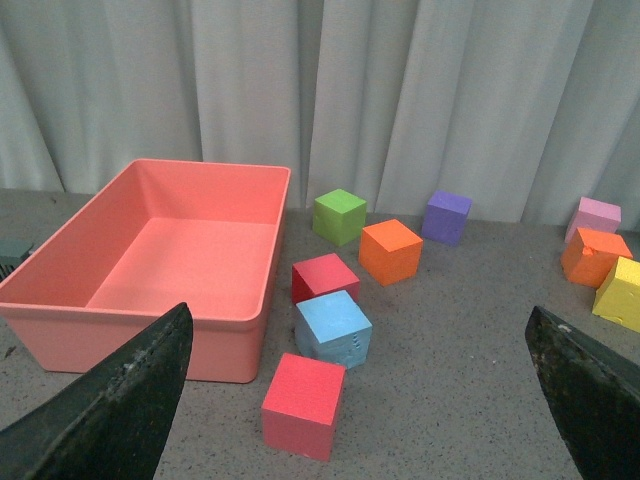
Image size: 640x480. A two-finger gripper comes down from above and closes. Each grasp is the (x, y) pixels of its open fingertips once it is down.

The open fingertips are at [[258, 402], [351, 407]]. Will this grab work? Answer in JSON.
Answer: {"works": true}

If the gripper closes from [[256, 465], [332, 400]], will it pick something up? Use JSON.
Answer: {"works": false, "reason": "finger_hits_object"}

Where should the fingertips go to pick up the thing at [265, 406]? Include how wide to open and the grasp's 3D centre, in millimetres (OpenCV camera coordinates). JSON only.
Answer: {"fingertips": [[255, 403], [354, 413]], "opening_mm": 89, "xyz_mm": [-13, 145, 356]}

